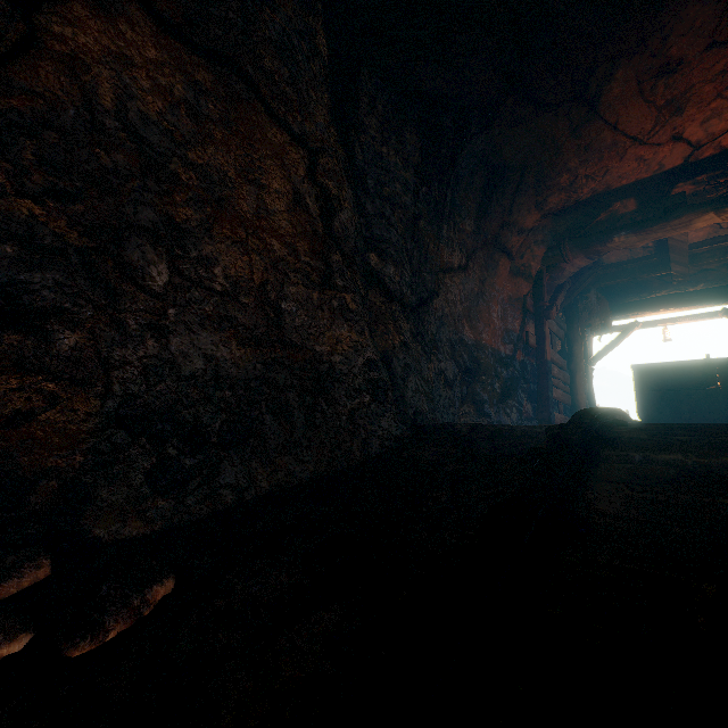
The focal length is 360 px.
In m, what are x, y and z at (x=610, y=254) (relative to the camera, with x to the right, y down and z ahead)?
(5.20, -2.32, 7.68)

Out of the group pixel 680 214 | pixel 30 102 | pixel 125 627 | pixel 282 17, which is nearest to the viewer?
pixel 125 627

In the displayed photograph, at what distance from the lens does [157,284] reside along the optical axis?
2.39 m

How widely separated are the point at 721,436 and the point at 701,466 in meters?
0.25

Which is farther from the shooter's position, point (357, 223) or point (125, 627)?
point (357, 223)

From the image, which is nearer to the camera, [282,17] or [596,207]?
[282,17]

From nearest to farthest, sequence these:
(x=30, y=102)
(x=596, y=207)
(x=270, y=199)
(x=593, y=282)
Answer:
(x=30, y=102) → (x=270, y=199) → (x=596, y=207) → (x=593, y=282)

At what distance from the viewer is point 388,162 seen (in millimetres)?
4410

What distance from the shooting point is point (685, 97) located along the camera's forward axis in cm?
441

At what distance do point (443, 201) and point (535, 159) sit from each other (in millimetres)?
1738

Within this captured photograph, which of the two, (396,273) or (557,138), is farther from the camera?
(557,138)

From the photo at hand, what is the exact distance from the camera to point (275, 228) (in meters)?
2.90

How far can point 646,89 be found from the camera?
4.32m

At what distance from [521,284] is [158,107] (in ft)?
20.7

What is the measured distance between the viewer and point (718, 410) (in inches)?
177

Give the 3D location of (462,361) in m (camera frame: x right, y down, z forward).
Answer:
(1.62, -0.05, 5.99)

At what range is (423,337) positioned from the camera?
4.65 m

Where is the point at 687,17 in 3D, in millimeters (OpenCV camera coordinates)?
(3235, -3462, 3639)

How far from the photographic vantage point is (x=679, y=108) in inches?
179

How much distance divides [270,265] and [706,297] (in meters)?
11.1

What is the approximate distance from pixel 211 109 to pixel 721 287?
11599 mm

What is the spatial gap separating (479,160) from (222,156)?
4.27 metres

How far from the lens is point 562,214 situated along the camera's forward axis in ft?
21.4
